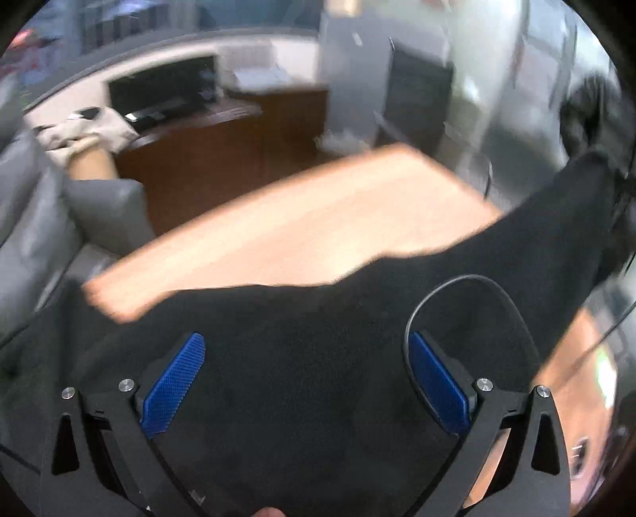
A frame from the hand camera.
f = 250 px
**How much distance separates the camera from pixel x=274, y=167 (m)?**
1.310 m

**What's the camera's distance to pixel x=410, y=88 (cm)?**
80.5 cm

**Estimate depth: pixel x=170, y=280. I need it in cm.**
19.0 cm

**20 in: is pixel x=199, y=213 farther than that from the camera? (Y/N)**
Y

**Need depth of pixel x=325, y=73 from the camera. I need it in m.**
1.315 m

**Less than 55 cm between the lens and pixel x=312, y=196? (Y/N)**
Y

